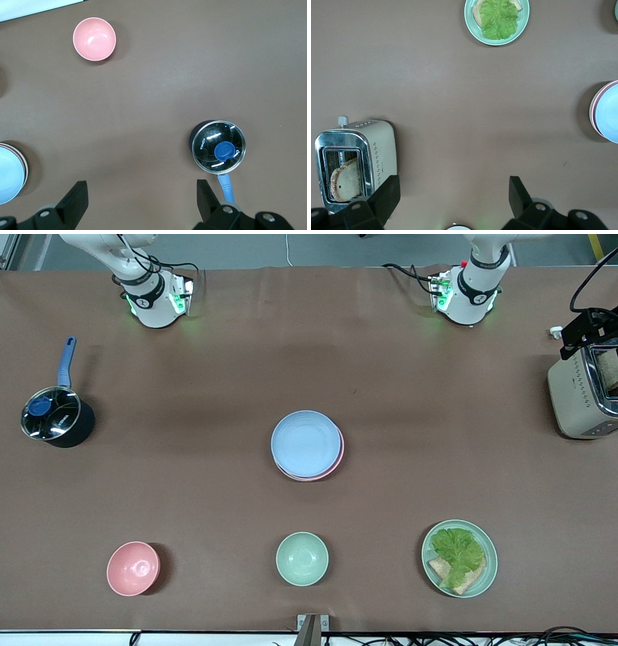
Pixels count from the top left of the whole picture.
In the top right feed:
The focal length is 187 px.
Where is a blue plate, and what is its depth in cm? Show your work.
Position in the image: (611, 112)
Edges: (606, 91), (606, 138)
Apparent size = 138 − 91 = 47 px
Actual size ≈ 14.8 cm
Depth = focal length × actual size / apparent size = 187 × 14.8 / 47 = 58.9 cm
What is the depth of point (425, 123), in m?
0.654
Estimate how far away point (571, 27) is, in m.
0.589
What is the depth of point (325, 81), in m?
0.643
